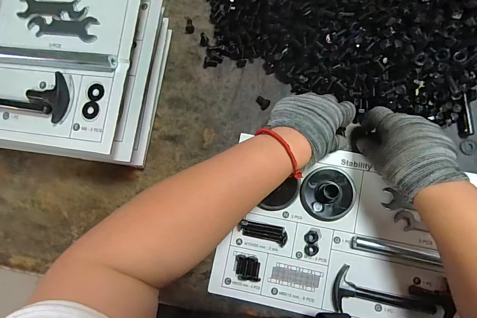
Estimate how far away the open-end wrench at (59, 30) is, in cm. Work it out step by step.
Edge pixels: (27, 27), (96, 35)
Real size across the view: about 8.6 cm
Size in pixels = sqrt((96 - 27)^2 + (35 - 27)^2) = 69 px
Focal length: about 280 px
Distance = focal length * real size / size in pixels = 280 * 8.6 / 69 = 34.9 cm
